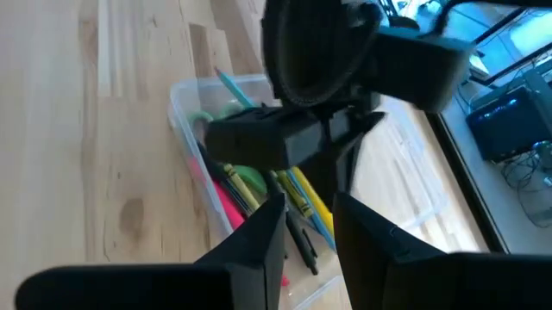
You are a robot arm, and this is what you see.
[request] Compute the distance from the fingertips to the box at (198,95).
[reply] 21.3 centimetres
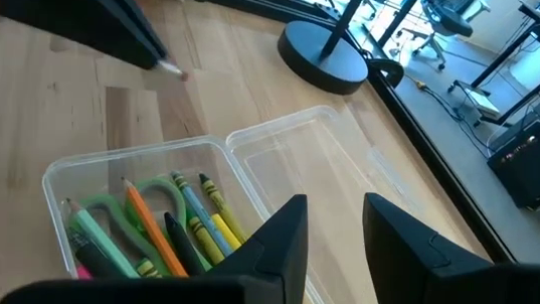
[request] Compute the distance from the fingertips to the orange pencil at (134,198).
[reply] 17.0 centimetres
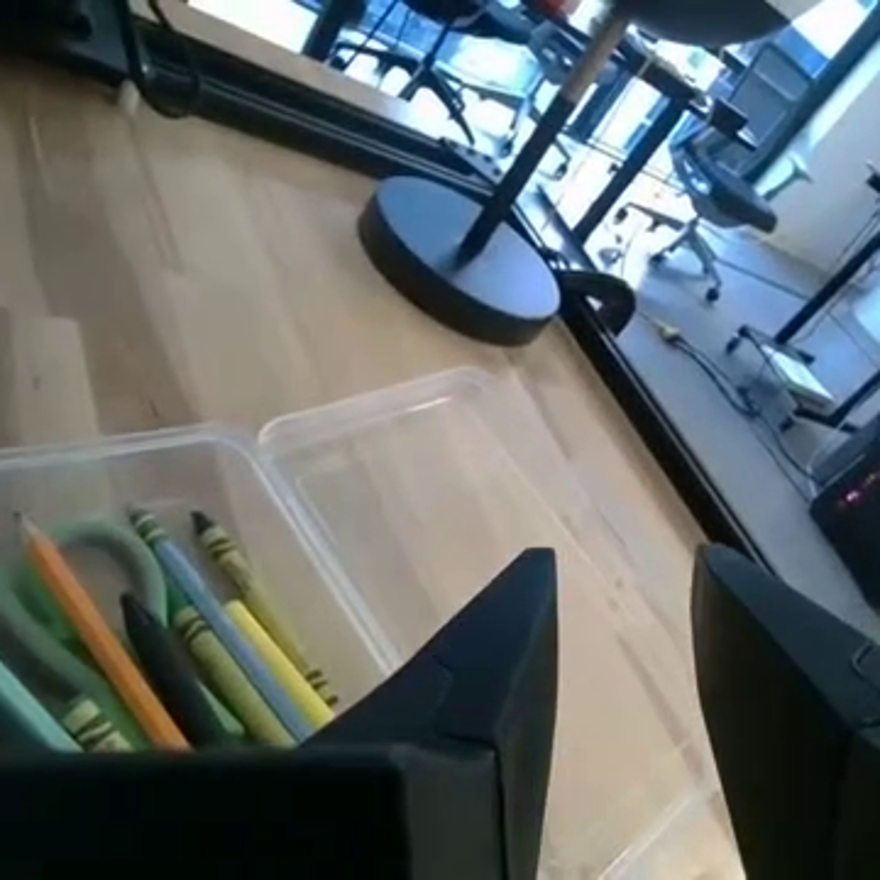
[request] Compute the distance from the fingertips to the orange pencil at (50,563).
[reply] 20.2 centimetres
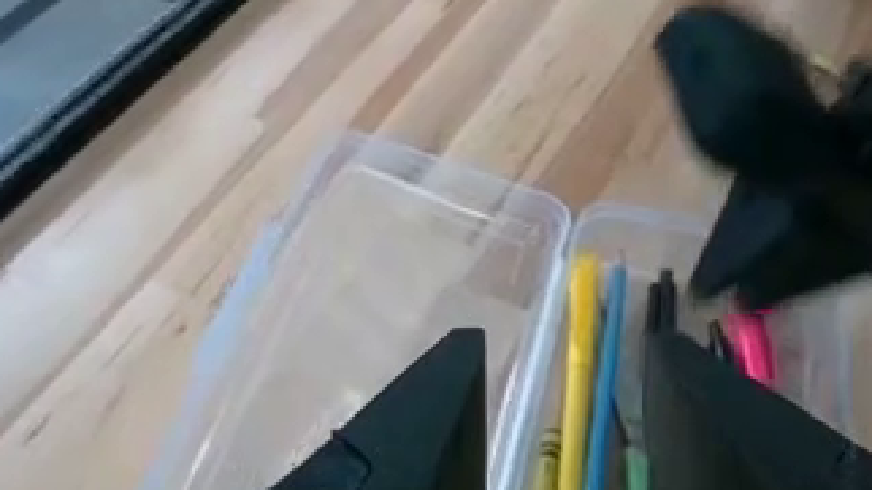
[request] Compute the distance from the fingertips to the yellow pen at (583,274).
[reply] 32.6 centimetres
